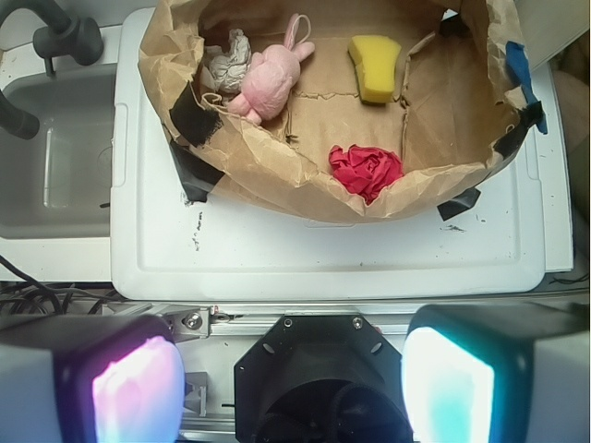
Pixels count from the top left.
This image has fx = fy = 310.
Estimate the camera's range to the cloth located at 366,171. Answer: 9.4 inches.
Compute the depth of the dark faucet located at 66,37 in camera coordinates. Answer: 10.8 inches.
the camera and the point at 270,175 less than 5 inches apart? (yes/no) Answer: No.
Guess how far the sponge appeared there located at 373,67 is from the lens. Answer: 10.0 inches.
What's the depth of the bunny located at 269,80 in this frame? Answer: 9.5 inches.
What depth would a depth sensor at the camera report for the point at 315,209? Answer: 6.8 inches.
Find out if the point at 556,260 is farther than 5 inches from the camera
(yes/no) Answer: Yes.
